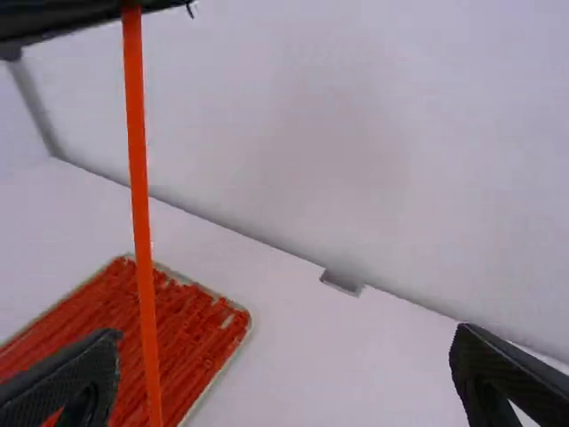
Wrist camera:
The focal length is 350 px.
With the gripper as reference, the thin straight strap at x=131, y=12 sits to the left.
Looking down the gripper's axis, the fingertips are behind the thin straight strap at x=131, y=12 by 2.5 in.
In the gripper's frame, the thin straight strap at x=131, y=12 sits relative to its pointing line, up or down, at 3.3 in up.
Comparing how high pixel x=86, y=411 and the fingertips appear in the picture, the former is lower.
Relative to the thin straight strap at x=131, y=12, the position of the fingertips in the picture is lower.
